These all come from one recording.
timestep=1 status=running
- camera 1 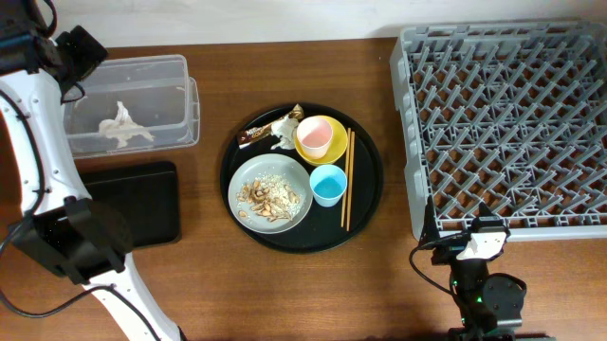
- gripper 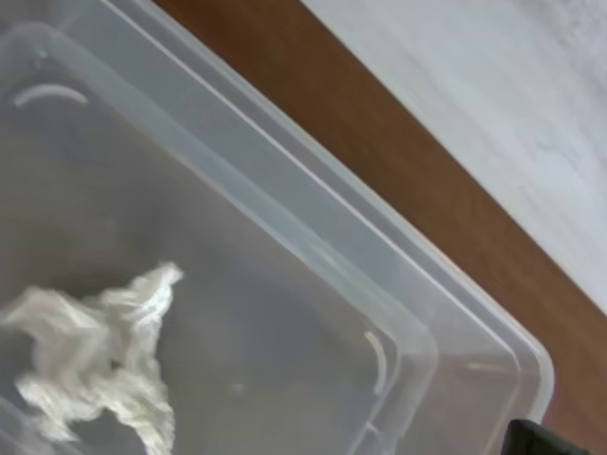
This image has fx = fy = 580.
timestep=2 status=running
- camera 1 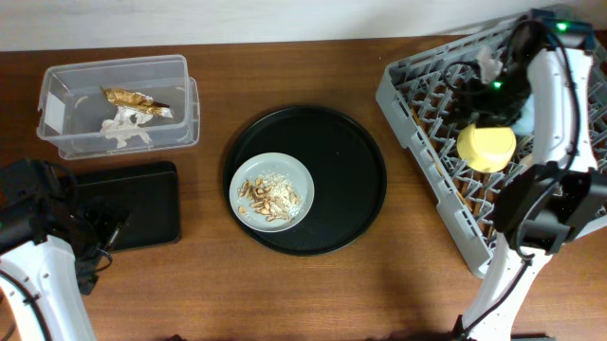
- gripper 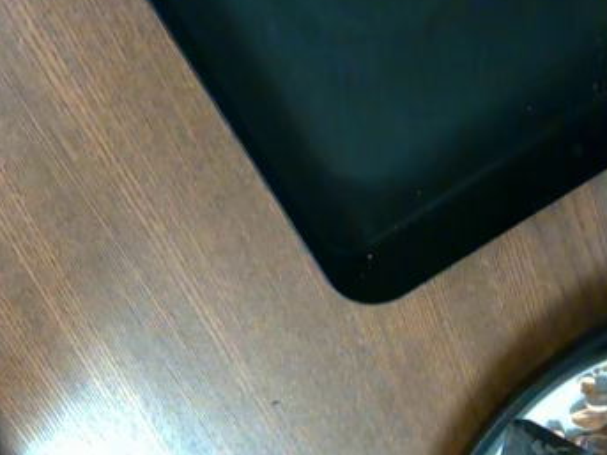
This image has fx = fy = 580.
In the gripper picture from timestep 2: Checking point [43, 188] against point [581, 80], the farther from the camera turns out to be point [581, 80].
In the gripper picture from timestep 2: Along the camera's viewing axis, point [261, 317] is 0.29 m out.
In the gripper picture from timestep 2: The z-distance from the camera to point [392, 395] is 0.32 m.
